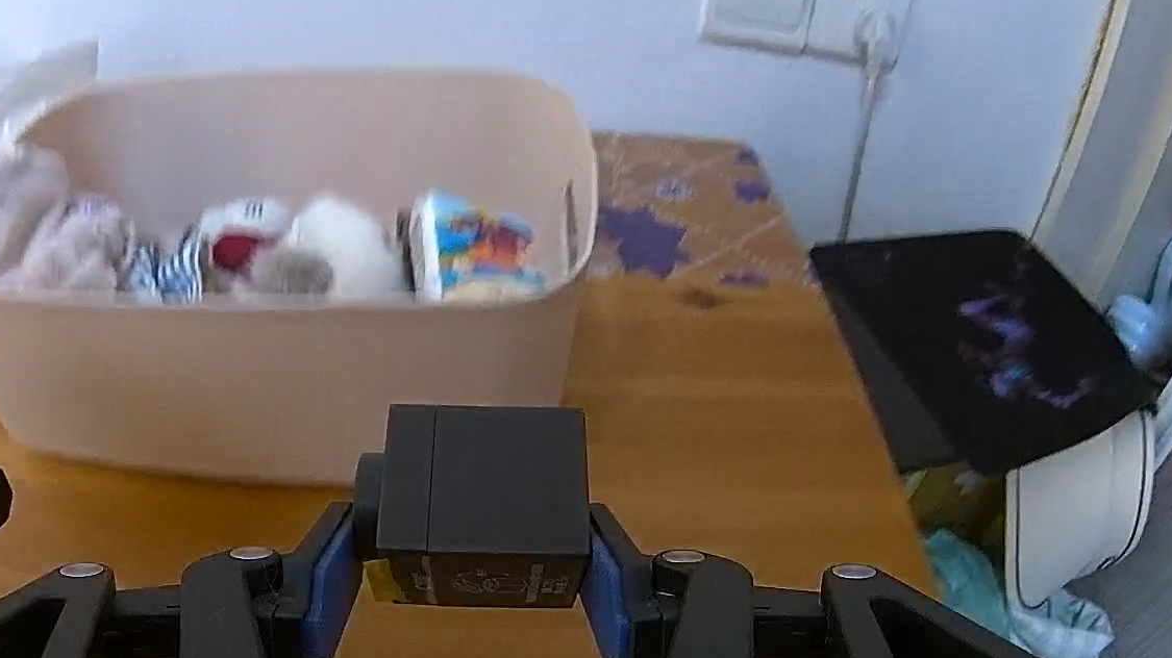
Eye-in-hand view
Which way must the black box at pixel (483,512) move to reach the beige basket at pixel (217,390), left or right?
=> left
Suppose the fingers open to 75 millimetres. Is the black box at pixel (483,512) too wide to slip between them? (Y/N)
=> N
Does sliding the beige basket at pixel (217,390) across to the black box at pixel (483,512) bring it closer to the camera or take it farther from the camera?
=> closer
